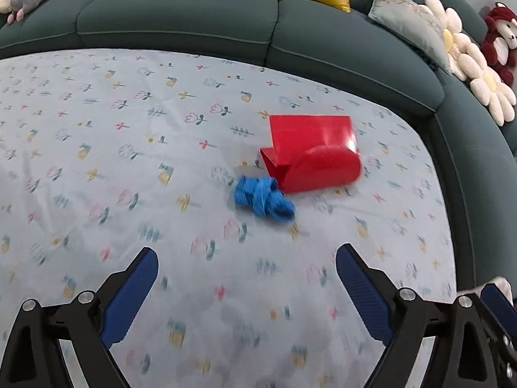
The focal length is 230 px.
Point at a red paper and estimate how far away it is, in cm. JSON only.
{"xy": [312, 154], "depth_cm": 19.0}
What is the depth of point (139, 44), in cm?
60.5
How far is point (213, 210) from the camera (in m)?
0.193
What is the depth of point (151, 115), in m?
0.233
